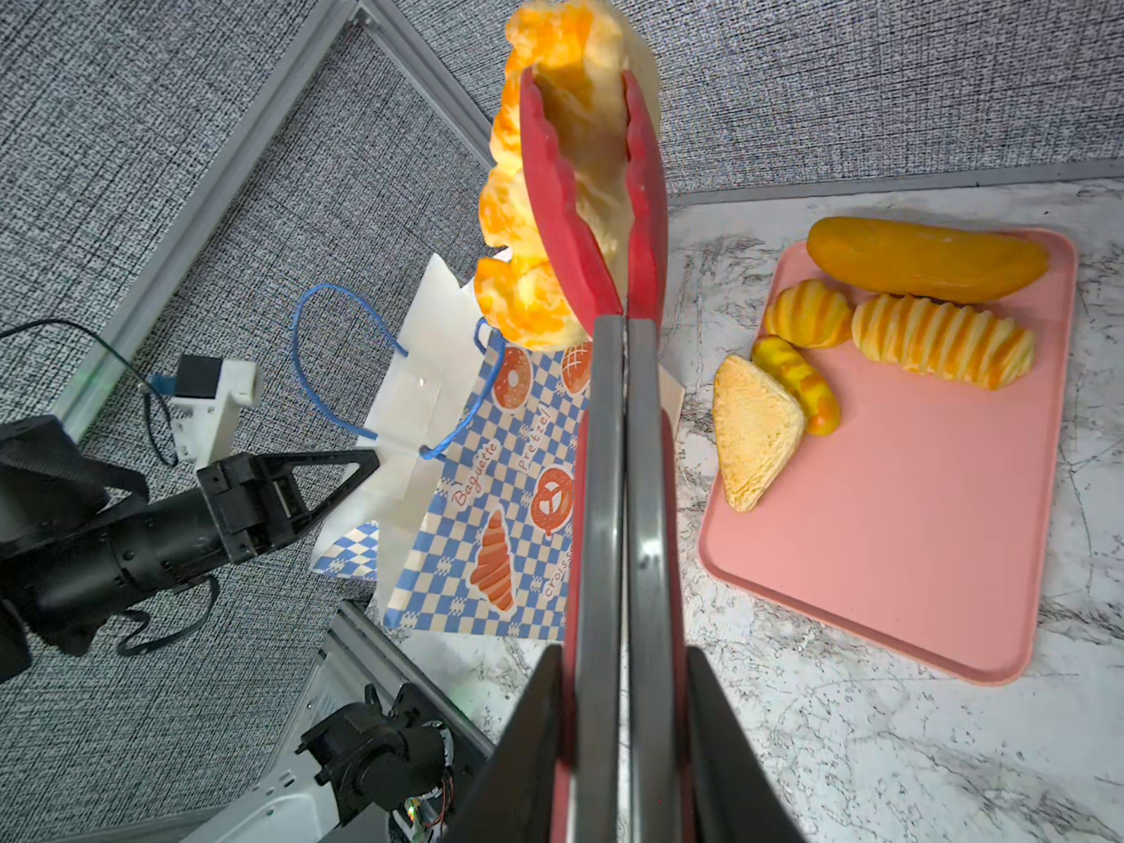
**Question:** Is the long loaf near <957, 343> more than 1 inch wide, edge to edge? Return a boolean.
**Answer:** True

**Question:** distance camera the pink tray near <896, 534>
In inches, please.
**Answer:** 16.2 inches

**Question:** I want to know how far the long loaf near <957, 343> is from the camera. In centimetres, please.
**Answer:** 40.9 centimetres

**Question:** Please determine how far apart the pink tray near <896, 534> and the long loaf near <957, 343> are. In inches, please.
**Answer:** 6.4 inches

